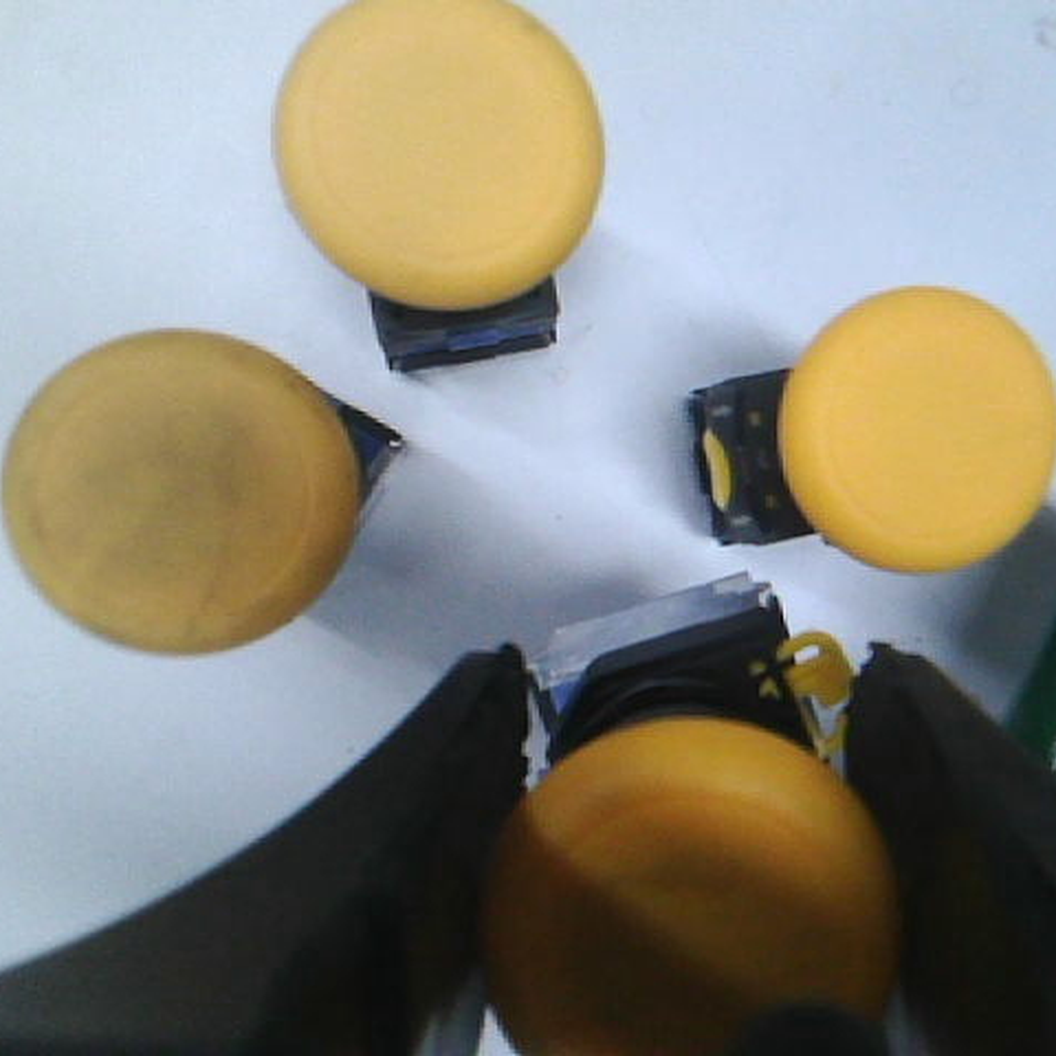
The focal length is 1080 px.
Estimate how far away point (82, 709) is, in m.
0.19
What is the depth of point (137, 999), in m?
0.06
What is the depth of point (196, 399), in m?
0.12
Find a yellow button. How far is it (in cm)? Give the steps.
Pixel: (441, 152)
Edges: (278, 155), (601, 155)
Size in pixels = 601 - 278 = 323 px
Real size ≈ 3.8 cm
Distance = focal length · real size / size in pixels = 1080 · 3.8 / 323 = 12.7 cm
